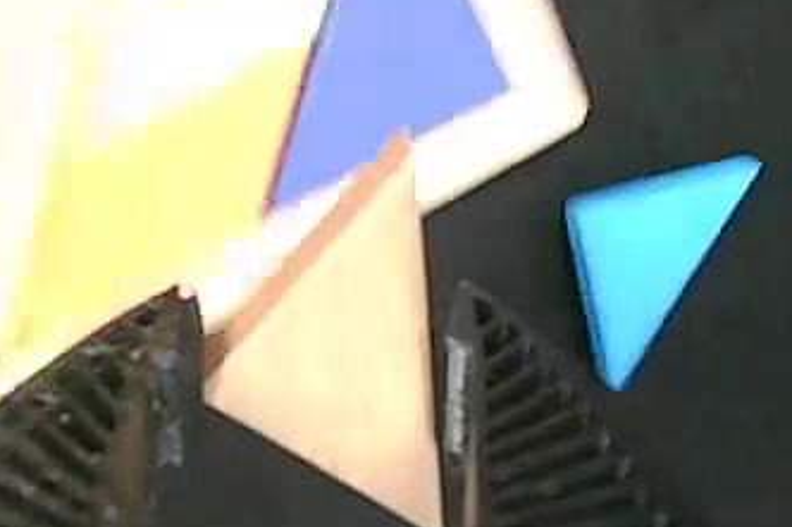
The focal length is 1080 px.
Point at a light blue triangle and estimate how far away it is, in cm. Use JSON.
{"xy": [647, 256], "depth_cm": 19.3}
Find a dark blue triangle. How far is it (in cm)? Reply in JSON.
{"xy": [394, 32], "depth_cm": 18.1}
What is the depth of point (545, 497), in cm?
9.8
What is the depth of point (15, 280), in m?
0.185
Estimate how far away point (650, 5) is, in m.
0.191
